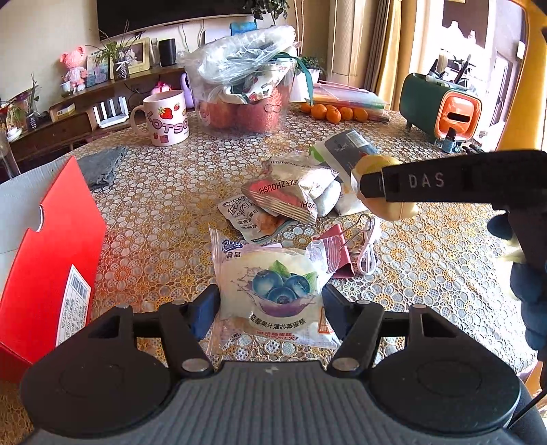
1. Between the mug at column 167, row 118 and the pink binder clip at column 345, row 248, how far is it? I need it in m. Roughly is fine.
Approximately 0.38 m.
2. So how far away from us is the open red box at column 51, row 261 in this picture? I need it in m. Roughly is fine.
Approximately 0.15 m.
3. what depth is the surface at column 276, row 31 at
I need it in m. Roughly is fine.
Approximately 0.39 m.
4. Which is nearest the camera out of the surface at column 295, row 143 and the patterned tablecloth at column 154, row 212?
The patterned tablecloth at column 154, row 212.
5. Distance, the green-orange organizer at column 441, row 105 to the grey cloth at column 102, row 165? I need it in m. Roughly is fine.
Approximately 0.69 m.
